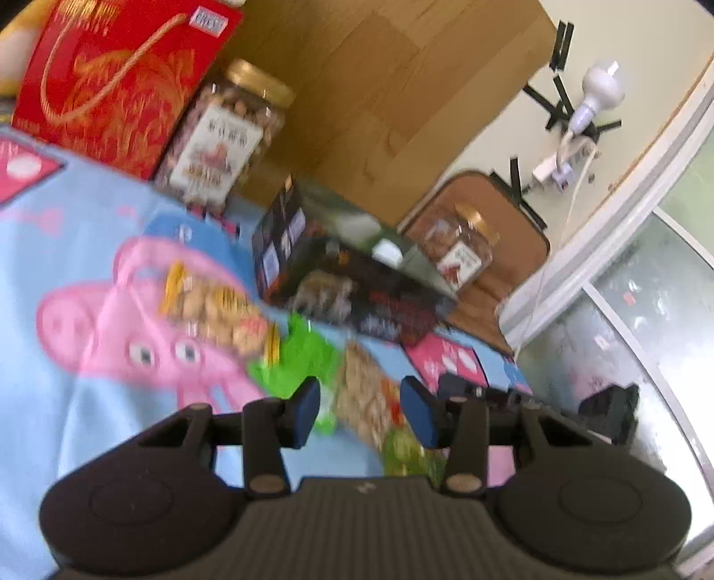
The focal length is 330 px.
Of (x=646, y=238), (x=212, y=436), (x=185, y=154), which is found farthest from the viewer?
(x=646, y=238)

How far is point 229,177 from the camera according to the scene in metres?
0.29

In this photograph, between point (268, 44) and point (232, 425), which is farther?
point (268, 44)

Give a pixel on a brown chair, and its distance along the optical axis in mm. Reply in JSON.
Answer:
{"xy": [491, 200], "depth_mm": 551}

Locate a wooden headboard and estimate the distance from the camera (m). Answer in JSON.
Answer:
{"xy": [379, 89], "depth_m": 0.390}

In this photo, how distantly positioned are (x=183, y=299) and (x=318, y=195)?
190mm

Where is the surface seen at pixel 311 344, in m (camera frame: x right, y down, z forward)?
(-0.040, 0.028, 0.244)

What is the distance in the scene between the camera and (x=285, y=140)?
0.41 meters

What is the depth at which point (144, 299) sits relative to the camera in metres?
0.18

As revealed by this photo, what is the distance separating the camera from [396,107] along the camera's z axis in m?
0.41

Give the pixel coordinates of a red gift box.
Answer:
(116,84)

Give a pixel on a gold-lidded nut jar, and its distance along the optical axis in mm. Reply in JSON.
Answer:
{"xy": [222, 138], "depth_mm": 262}

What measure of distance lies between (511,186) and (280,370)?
21.55 inches

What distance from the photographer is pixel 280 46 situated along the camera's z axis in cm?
31.3

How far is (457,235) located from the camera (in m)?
0.48

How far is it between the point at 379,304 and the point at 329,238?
0.310 feet

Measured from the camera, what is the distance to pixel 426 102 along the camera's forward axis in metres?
0.42

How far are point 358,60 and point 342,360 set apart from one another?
38.1 cm

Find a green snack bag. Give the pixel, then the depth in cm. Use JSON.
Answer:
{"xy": [303, 361], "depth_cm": 22.7}

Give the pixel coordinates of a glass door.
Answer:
(646,312)

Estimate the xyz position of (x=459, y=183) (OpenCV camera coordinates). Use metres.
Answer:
(0.159, -0.207, 0.518)

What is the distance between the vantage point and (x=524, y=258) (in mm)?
680

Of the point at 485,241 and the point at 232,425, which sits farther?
the point at 485,241
